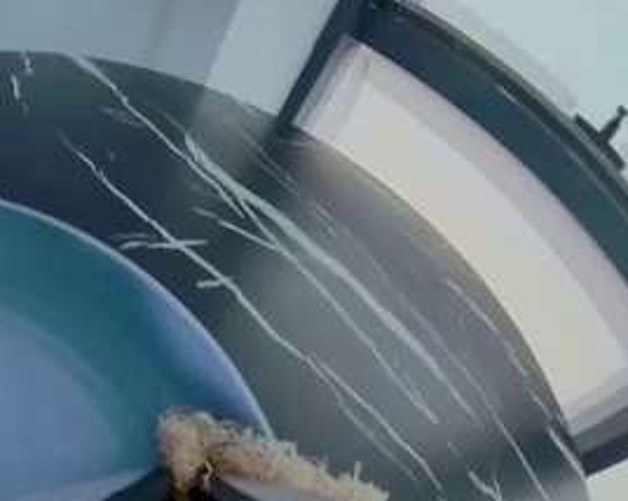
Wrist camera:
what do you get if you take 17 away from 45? 45 minus 17 is 28.
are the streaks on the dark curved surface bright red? no, the streaks are pale white or grey.
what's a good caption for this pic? blue dish on a dark marbled surface
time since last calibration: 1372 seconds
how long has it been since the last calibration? it's been 1372 seconds since the last calibration.
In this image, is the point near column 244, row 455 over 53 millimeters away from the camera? yes
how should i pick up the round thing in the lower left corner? grip the rim gently, keep it level
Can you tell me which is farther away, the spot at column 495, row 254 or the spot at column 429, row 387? spot at column 495, row 254
